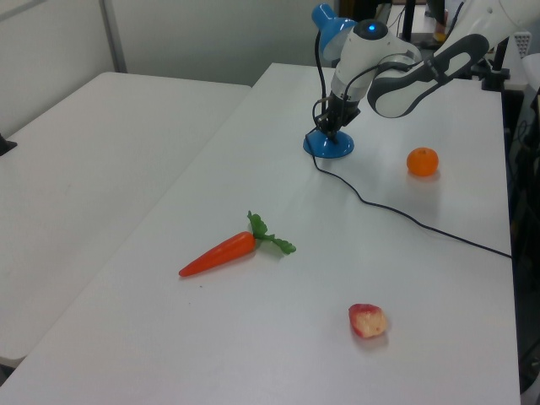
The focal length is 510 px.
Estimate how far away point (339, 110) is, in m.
1.237
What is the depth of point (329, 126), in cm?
132.7
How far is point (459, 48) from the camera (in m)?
0.952
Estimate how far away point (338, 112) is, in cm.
124.2
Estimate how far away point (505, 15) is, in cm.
91.4
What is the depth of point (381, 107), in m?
1.070
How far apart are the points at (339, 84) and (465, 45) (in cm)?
30.3
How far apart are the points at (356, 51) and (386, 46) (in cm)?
6.2
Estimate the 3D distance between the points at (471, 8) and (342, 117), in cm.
42.4
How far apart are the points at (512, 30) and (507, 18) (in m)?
0.034
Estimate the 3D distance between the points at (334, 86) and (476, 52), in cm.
33.3
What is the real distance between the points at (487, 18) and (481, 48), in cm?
5.3
